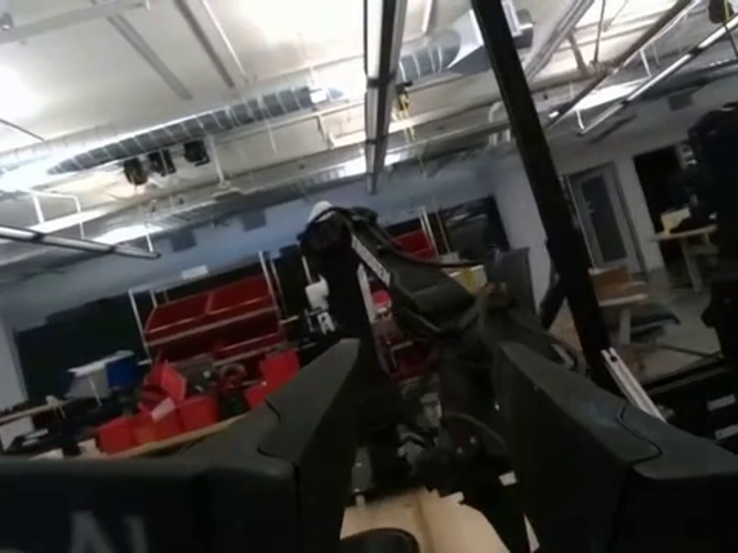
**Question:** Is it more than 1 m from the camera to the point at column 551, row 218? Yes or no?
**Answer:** No

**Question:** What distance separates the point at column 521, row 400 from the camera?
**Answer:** 0.09 m

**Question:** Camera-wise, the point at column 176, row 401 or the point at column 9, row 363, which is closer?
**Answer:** The point at column 176, row 401

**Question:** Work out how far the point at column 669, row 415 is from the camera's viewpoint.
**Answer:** 0.69 m

